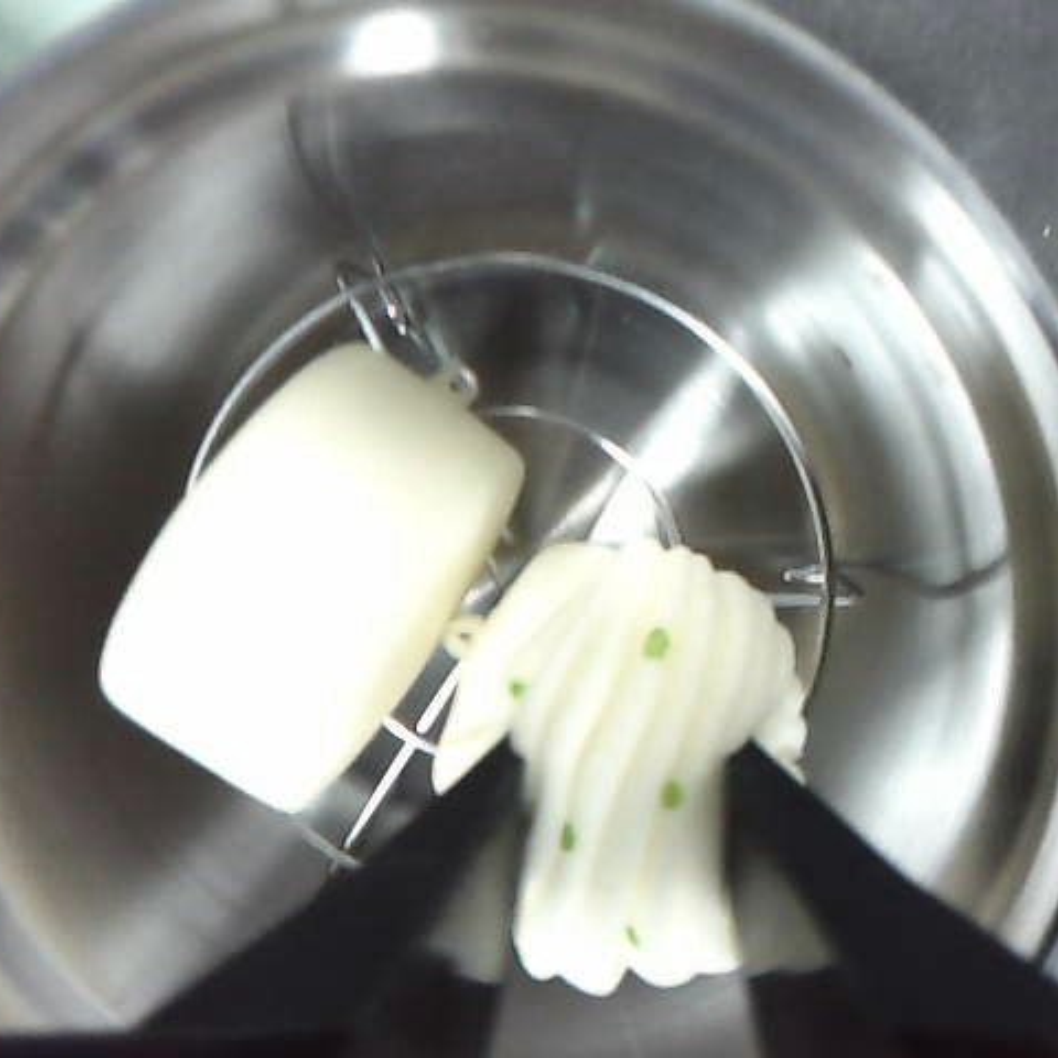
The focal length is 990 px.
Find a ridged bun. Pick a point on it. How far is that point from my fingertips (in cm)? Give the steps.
Where the fingertips would meet: at (627, 764), depth ≈ 12.3 cm
Ridged bun: at (635, 752), depth ≈ 10.9 cm
Forward = object depth − fingertip depth = 10.9 − 12.3 = -1.4 cm
Right of the fingertips ≈ 0.1 cm
Down from the fingertips ≈ -0.5 cm
Distance = √(forward² + right² + down²) = √((-1.4)² + 0.1² + (-0.5)²) = 1.5 cm
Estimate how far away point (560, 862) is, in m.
0.109
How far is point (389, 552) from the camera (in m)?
0.126
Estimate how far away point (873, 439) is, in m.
0.193
